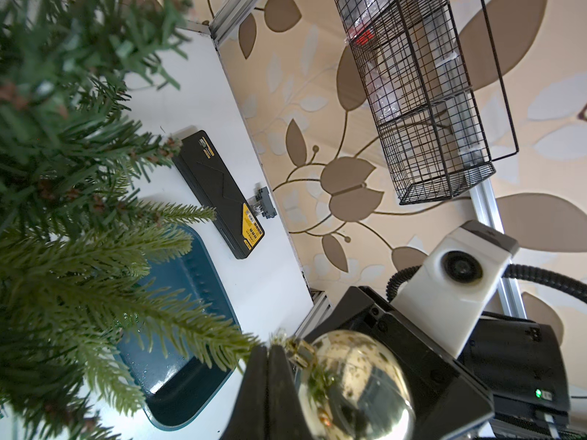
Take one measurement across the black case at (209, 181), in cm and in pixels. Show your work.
True size ≈ 24.6 cm
Edge pixels: (184, 138), (251, 251)
Size in the image = √((251 − 184)² + (251 − 138)²) = 131 px
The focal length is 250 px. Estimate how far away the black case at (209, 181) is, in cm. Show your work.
Depth = focal length × true size ÷ size in the image = 250 × 24.6 ÷ 131 = 46.9 cm
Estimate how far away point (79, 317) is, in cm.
10.4
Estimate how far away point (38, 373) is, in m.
0.09
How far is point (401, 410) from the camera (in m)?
0.11
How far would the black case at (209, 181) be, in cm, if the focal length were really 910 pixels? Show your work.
Depth = focal length × true size ÷ size in the image = 910 × 24.6 ÷ 131 = 170.9 cm
